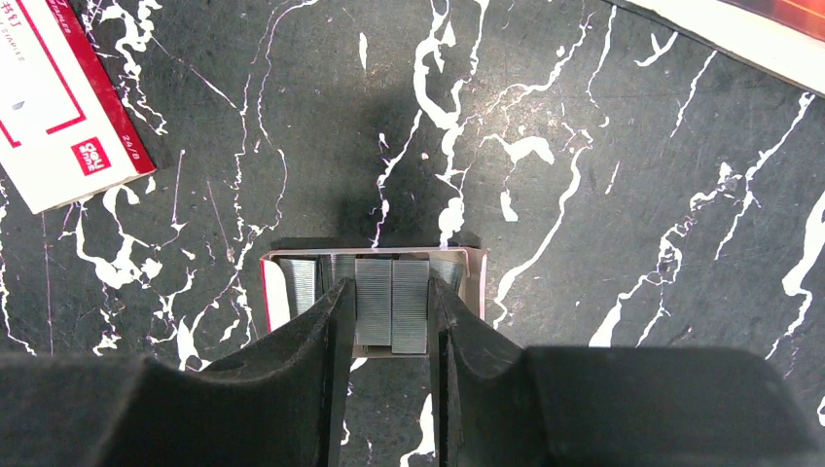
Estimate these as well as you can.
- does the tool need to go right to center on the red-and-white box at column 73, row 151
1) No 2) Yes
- 1
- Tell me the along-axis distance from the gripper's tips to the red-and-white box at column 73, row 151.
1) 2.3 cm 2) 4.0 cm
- 1
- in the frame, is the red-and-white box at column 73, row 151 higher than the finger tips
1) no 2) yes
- 2
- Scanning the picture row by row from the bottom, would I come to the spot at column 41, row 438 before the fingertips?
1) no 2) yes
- 2
